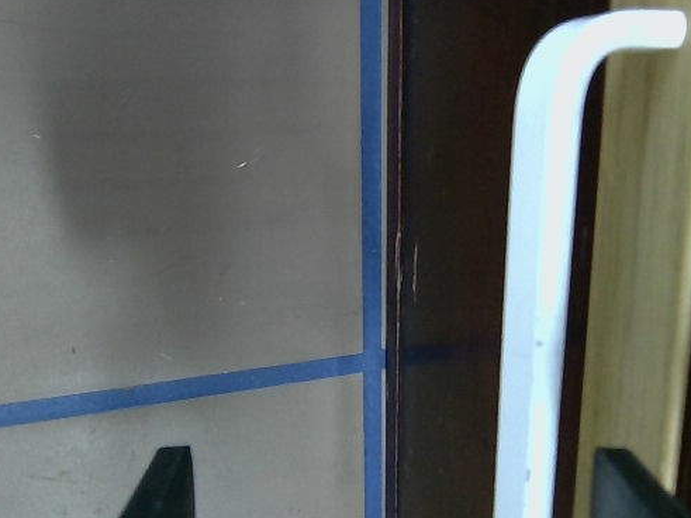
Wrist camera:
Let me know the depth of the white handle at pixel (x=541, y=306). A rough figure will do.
6in
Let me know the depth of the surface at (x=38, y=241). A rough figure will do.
10in
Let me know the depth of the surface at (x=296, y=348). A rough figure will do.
12in
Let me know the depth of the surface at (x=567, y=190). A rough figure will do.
6in
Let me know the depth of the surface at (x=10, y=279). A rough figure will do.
10in
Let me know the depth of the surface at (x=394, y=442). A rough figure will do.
13in
